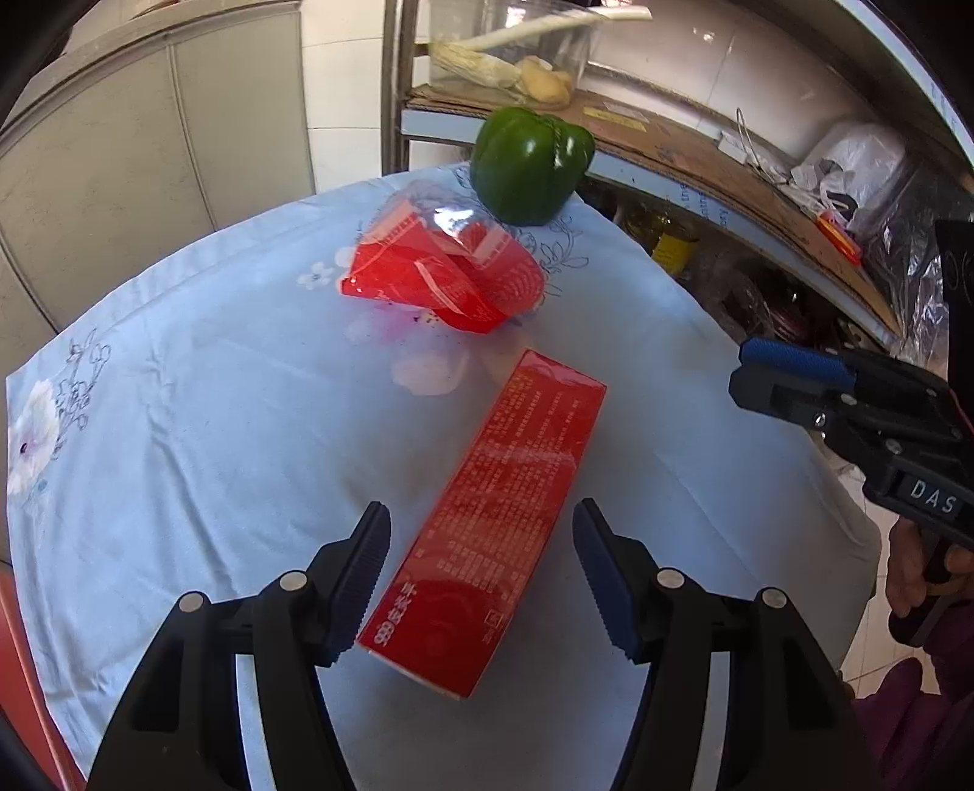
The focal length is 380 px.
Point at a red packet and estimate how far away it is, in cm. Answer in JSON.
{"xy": [441, 619], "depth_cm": 10.7}
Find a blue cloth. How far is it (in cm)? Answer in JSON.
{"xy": [235, 407], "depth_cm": 15.6}
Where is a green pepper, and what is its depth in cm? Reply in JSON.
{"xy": [529, 160], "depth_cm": 20.3}
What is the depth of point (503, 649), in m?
0.123
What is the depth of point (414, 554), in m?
0.117
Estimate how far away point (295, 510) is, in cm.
13.9
